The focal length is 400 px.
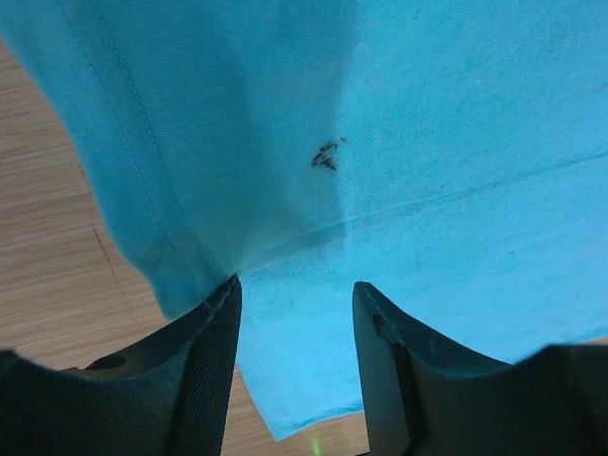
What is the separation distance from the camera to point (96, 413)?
47 millimetres

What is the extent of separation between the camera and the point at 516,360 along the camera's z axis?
26.8 centimetres

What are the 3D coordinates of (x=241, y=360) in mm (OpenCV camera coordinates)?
(-32, 67, 203)

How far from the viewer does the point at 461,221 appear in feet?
0.535

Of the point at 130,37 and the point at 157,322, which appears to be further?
the point at 157,322

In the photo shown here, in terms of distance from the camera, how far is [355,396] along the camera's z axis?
26.4 cm

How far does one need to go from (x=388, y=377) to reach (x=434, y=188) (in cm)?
8.2

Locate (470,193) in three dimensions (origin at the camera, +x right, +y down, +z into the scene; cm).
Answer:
(6.4, -1.3, 15.3)

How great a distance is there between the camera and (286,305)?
6.99 inches

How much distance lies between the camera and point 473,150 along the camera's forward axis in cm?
13.8

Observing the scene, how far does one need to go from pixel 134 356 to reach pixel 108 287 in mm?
84

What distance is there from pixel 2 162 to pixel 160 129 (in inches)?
1.75

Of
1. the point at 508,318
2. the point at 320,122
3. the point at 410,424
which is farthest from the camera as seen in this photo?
the point at 508,318

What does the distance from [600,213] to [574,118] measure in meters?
0.068

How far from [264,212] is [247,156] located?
23 millimetres

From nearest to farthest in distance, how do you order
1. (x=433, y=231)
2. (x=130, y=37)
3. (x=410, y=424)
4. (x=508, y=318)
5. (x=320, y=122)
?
(x=410, y=424) < (x=130, y=37) < (x=320, y=122) < (x=433, y=231) < (x=508, y=318)

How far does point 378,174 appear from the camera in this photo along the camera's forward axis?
13.7 centimetres

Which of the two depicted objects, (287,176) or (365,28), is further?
(287,176)

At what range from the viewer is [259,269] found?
15.7 cm

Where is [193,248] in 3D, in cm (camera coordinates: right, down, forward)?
(-3.8, 0.7, 13.8)

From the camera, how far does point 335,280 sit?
0.567 feet

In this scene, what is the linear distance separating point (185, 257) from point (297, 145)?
0.055 metres

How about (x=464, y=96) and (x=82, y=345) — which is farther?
(x=82, y=345)
